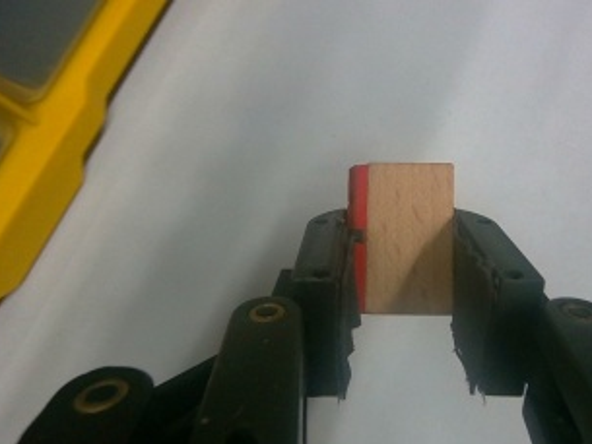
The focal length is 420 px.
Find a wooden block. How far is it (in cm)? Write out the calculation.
Pixel: (408, 187)
Opposite edges: (408, 313), (411, 164)
Apparent size = √((411 − 408)² + (313 − 164)²) = 149 px
Real size ≈ 3.1 cm
Depth = focal length × real size ÷ apparent size = 420 × 3.1 ÷ 149 = 8.7 cm
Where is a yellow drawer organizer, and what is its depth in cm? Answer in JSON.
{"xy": [39, 53], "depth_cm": 14.3}
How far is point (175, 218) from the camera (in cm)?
17.2
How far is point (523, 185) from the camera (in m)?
0.179
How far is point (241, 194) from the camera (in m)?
0.175
